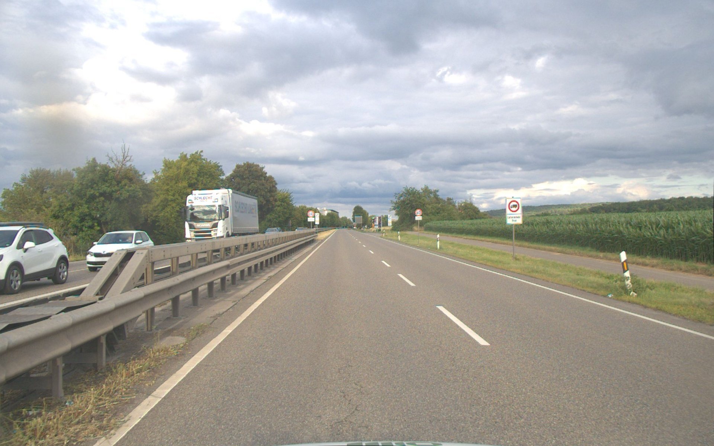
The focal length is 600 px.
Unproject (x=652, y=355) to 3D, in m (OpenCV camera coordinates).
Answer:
(3.55, 1.59, 7.35)

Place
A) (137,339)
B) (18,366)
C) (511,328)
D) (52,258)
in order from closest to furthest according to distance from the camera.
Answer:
(18,366) → (137,339) → (511,328) → (52,258)

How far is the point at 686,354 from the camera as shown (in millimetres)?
7444

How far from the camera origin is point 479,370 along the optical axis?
6.36 meters

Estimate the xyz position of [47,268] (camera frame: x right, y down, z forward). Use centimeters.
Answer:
(-866, 129, 1649)

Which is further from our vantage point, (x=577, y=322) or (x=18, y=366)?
(x=577, y=322)

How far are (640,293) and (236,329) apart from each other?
9.46m

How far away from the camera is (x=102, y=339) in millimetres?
6162

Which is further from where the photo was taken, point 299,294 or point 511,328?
point 299,294

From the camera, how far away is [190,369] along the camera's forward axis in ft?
20.6

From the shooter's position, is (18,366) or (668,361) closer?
(18,366)

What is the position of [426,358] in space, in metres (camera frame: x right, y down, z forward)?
(0.74, 1.54, 6.97)

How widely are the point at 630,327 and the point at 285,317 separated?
5.43 m

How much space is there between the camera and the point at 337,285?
49.7 ft

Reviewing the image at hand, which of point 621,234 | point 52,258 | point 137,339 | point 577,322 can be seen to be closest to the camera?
point 137,339

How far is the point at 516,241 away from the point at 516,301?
37.6 metres

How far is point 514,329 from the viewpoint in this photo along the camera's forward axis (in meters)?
9.05

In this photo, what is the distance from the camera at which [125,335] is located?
7032 millimetres

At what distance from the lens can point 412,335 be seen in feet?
27.7

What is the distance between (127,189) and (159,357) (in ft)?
137

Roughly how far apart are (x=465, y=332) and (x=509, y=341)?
813 millimetres

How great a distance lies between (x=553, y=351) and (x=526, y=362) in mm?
870

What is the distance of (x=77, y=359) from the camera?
237 inches
